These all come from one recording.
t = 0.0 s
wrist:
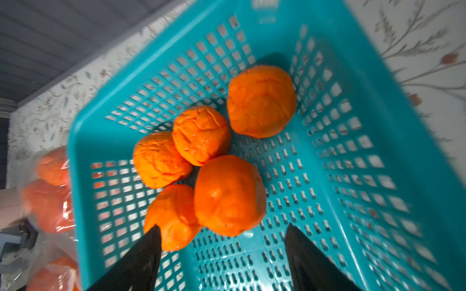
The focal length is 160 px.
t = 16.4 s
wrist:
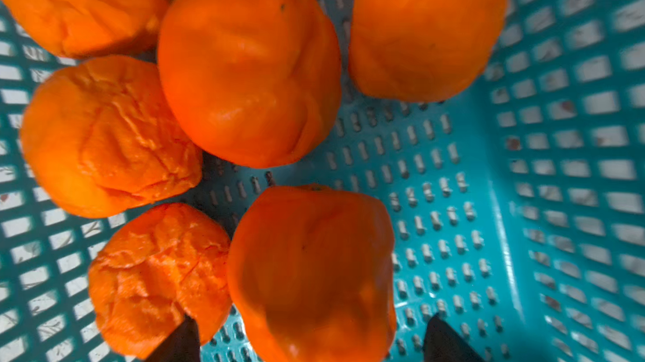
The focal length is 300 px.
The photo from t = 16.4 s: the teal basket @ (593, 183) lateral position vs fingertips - Right 10.0 centimeters.
